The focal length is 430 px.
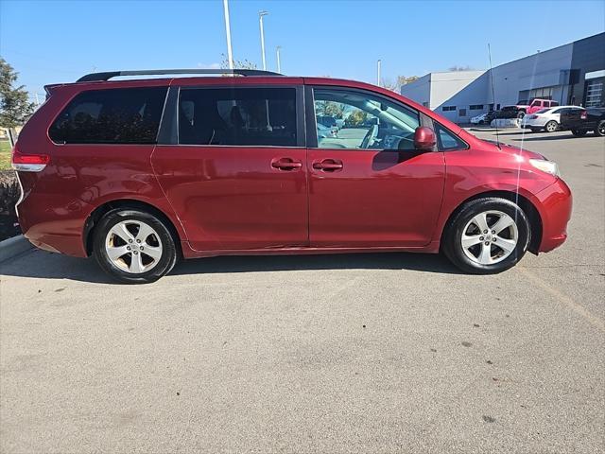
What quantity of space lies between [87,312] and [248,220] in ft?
5.20

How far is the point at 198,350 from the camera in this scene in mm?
3029

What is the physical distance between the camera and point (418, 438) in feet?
7.16

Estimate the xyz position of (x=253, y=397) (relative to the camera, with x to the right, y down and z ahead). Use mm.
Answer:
(-287, 1005, 2529)

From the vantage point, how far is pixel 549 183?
4.04 meters

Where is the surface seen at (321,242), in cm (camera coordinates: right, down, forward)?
(19, 15, 411)

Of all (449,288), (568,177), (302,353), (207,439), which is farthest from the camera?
(568,177)

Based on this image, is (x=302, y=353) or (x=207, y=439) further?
(x=302, y=353)

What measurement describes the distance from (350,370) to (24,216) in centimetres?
343

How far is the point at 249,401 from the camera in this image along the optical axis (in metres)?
2.50

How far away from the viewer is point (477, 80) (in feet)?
190

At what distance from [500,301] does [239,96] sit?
2.91 metres

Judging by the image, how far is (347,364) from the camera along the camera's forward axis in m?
2.81

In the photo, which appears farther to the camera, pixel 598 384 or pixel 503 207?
pixel 503 207

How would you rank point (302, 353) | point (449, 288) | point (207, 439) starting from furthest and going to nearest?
point (449, 288), point (302, 353), point (207, 439)

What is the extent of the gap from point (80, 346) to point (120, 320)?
0.41 meters

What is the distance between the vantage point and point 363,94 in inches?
158

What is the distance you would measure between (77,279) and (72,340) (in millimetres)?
1305

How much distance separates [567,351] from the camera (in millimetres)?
2875

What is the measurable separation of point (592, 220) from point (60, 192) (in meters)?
6.59

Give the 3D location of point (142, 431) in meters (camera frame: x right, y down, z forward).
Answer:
(-0.86, 1.10, 2.30)

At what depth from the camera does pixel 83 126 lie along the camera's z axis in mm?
3996

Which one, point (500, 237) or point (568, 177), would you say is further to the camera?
point (568, 177)
